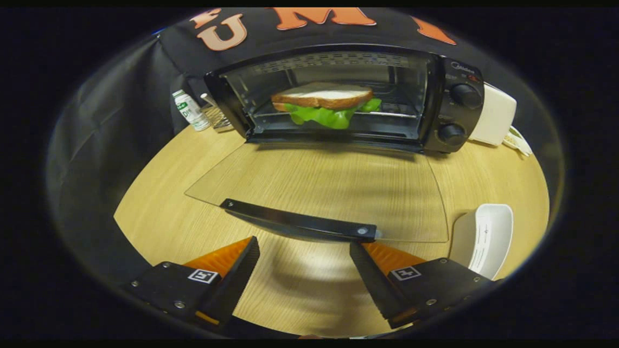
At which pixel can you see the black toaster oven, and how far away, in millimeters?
(440, 102), 129 millimeters

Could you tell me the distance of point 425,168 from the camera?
0.204m

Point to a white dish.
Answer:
[486, 238]

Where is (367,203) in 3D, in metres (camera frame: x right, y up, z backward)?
(0.068, -0.040, -0.200)

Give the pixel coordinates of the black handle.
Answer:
(299, 222)

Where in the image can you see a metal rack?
(216, 116)

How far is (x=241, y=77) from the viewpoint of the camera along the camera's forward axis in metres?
0.226

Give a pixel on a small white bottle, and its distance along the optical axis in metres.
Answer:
[190, 110], 0.426 metres

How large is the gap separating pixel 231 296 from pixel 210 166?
32.9cm

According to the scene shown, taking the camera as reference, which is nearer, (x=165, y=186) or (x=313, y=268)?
(x=313, y=268)

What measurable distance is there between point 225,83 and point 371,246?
0.291 meters

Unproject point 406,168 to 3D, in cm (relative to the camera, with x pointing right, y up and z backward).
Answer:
(12.9, 0.9, -21.2)

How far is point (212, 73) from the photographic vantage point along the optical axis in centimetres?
18.4

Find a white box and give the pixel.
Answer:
[497,114]

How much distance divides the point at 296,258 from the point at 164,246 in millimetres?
257

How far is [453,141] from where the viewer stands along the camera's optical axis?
5.96 inches

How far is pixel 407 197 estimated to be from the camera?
0.622 feet

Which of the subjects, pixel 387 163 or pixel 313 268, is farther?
pixel 387 163

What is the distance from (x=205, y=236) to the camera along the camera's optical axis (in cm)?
21.7

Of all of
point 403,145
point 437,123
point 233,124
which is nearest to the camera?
point 437,123

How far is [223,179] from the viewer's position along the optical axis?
296 mm

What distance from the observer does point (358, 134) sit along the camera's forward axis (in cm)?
24.0

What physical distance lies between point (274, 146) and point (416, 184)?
23.8 cm
